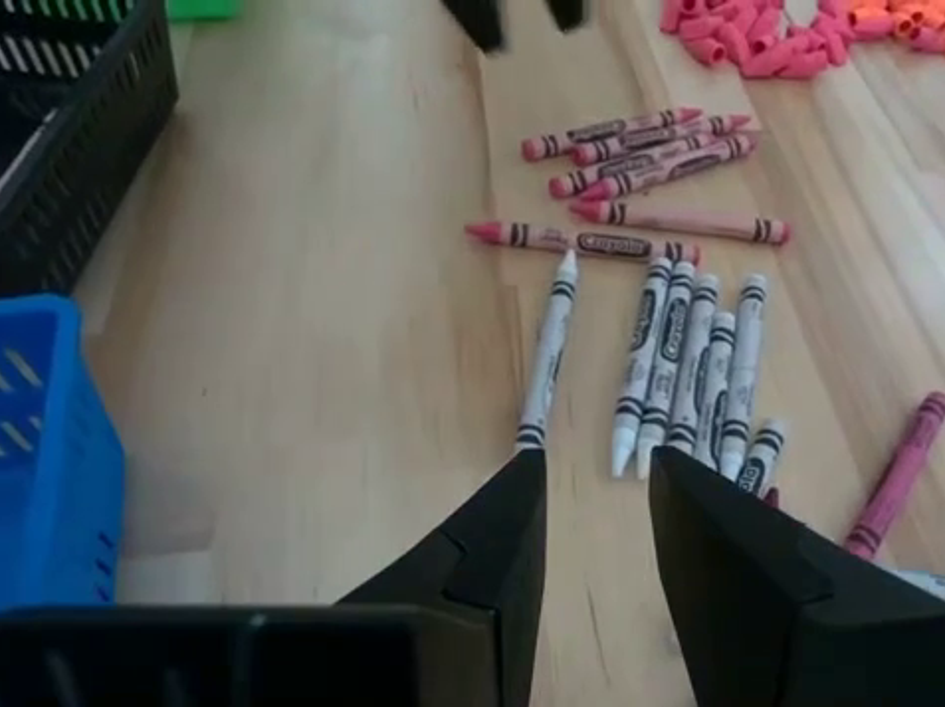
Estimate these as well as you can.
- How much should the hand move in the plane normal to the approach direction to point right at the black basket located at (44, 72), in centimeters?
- Left: 22.3cm, up: 7.5cm
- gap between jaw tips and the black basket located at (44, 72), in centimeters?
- About 30.9cm
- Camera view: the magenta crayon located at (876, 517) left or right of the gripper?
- Right
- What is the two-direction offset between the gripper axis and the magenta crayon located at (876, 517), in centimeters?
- Right: 9.2cm, down: 6.0cm
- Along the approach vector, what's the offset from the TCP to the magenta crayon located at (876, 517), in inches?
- About 2.9in
